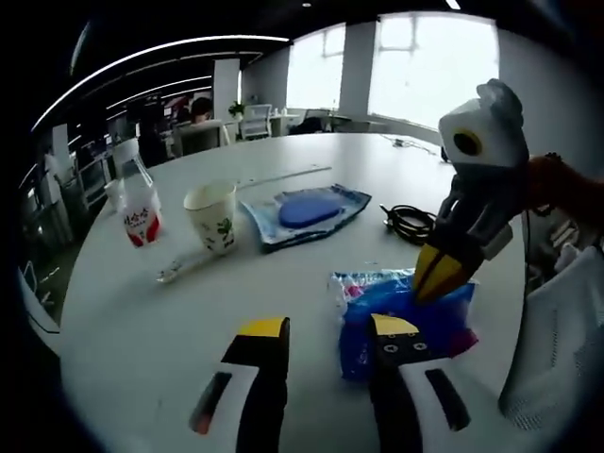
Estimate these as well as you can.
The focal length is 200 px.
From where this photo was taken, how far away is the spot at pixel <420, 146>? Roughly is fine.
47 in from the camera.
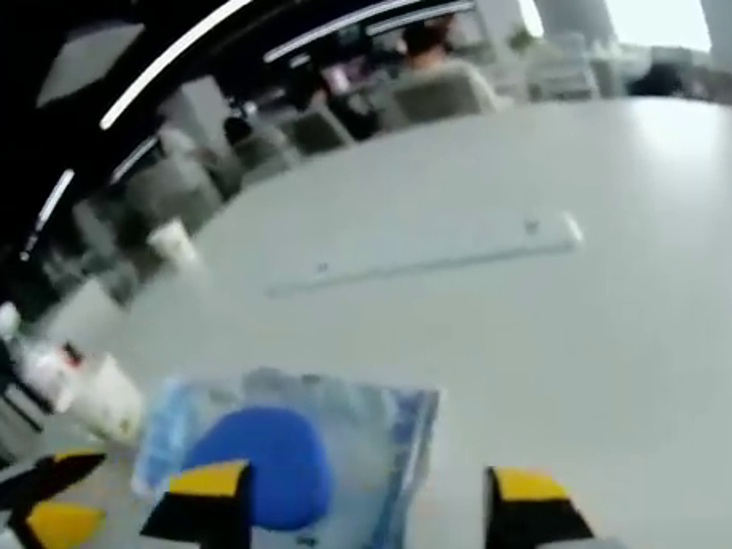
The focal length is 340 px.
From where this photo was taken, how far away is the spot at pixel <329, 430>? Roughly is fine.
7 in from the camera.
